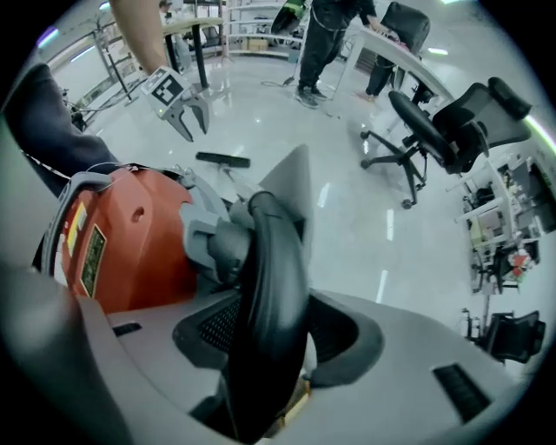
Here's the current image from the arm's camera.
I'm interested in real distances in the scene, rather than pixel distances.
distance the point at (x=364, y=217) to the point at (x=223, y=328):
0.717m
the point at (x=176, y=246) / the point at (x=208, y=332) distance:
0.065m
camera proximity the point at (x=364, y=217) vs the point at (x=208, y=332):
The point at (x=208, y=332)
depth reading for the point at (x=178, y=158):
0.586m
